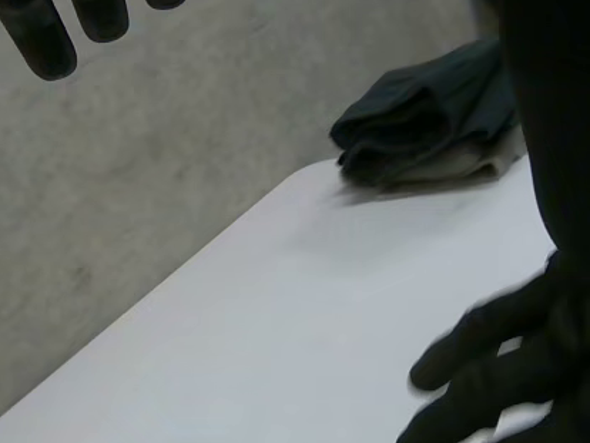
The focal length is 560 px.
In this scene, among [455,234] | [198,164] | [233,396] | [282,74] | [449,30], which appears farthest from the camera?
[449,30]

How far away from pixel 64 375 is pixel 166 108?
0.38 meters

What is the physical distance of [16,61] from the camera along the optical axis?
632 millimetres

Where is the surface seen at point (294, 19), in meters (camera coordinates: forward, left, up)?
(1.010, 0.002, 0.370)

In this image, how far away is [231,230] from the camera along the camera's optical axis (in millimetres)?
829

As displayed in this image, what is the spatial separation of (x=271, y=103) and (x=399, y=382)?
2.175 feet

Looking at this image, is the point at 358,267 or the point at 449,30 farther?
the point at 449,30

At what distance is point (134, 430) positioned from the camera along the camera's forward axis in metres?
0.45

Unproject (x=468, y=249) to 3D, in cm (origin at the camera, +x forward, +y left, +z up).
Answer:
(48.4, -14.7, -2.4)

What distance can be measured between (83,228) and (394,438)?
48.7 centimetres

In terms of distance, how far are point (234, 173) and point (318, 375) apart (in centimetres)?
51.1

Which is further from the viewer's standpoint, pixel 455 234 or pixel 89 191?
pixel 89 191

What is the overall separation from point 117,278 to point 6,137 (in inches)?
8.52

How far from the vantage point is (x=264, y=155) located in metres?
0.93

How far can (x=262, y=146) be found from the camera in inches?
36.39

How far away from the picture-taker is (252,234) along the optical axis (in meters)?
0.76

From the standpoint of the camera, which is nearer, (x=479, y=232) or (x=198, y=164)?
(x=479, y=232)

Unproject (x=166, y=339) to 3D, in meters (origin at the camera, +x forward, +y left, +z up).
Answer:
(0.579, 0.134, -0.123)

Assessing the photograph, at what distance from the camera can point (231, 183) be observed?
2.842 feet

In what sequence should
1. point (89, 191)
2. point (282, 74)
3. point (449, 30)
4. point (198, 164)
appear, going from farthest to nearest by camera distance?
point (449, 30)
point (282, 74)
point (198, 164)
point (89, 191)

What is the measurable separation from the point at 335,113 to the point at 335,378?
0.75 meters

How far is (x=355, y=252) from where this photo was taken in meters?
0.57

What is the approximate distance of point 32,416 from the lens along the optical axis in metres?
0.55
